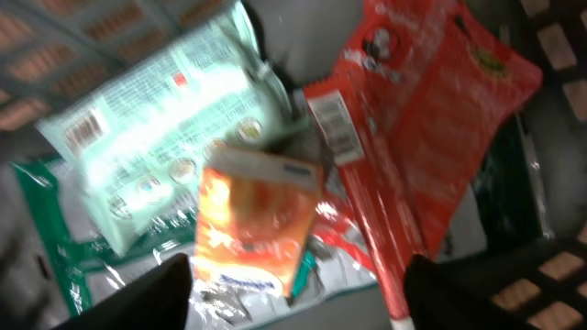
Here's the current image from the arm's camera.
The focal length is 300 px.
How far are the pincers' tips from the boxy orange packet at pixel (261, 187)?
Answer:
approx 4.0cm
